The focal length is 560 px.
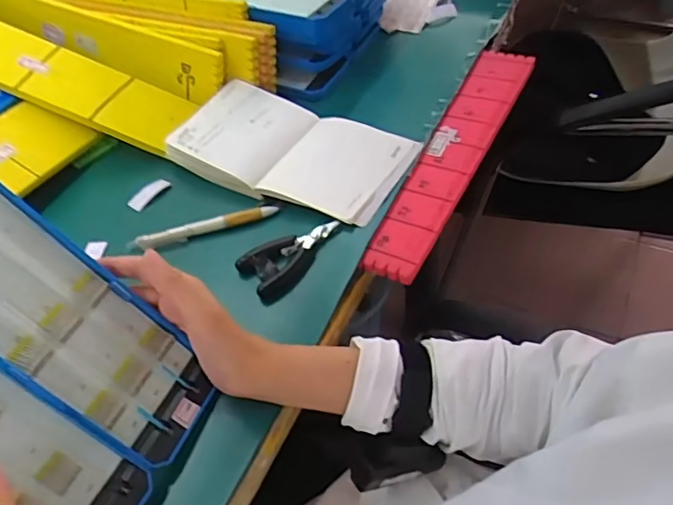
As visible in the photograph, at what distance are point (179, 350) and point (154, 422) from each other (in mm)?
56

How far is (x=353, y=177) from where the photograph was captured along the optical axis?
561mm

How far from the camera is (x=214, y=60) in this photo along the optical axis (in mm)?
641

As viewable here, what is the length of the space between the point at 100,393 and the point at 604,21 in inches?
93.93

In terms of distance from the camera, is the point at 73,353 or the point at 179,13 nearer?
the point at 73,353

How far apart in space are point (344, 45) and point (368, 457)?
51.0 cm

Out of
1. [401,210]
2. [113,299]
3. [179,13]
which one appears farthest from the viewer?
[179,13]

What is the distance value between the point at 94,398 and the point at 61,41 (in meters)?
0.545

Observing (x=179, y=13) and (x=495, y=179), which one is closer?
(x=179, y=13)

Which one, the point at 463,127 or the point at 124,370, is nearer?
the point at 124,370

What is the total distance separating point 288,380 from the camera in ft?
1.301

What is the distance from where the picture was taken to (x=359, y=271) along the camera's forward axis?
499mm

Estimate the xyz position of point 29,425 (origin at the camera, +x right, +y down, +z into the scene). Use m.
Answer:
(-0.190, 0.107, 0.347)

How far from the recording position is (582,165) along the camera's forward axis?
99.8cm

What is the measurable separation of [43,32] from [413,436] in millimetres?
676

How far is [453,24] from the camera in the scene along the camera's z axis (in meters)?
0.752

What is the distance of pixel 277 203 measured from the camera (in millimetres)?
557

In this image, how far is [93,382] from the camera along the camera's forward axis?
0.378 m

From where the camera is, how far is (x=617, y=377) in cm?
32.8

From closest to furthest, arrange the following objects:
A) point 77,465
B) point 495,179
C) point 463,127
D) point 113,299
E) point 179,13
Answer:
point 77,465, point 113,299, point 463,127, point 179,13, point 495,179

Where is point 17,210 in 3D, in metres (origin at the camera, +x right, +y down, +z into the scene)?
(-0.213, -0.028, 0.376)

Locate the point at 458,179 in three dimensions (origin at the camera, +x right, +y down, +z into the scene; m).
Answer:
(0.118, -0.070, 0.544)

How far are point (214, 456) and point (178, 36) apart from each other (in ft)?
1.542
